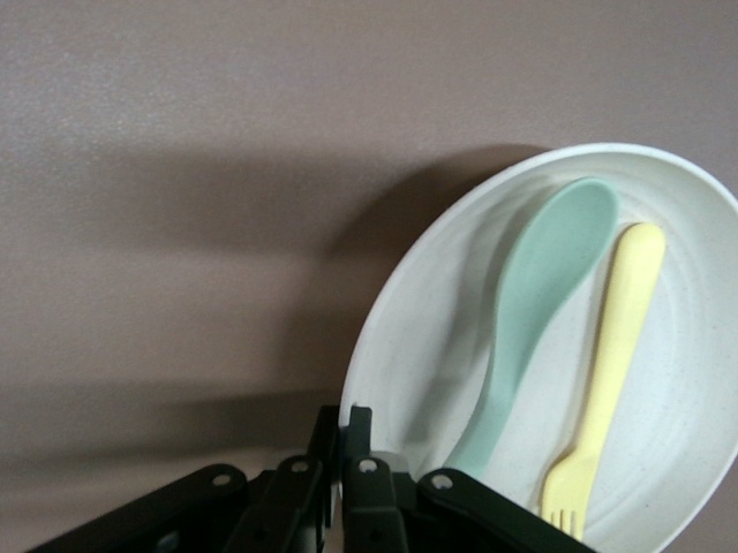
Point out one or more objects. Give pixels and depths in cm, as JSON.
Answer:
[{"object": "plate", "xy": [426, 346], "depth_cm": 16.9}, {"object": "fork", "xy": [612, 357], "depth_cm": 19.0}, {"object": "spoon", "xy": [537, 310], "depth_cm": 16.7}]

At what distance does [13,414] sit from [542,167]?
0.184 meters

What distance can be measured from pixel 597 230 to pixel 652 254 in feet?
0.105

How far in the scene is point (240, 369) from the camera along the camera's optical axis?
0.506 ft

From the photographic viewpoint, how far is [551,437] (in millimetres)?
198

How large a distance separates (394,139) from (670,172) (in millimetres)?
100

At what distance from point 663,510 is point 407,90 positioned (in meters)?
0.223

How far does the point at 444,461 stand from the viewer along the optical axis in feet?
0.598

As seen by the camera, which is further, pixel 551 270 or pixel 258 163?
pixel 551 270

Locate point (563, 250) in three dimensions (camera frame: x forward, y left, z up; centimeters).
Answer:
(16.4, -7.0, 1.1)

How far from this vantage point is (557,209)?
0.517ft

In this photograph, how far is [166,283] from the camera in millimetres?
140

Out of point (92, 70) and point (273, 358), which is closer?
point (92, 70)

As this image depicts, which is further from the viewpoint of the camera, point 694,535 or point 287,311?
point 694,535

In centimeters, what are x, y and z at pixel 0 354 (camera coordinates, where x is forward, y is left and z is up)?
(13.1, 11.0, -2.1)

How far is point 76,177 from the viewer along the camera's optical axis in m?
0.127

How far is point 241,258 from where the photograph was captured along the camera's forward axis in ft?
0.479

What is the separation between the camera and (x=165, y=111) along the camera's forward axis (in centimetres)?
13.0
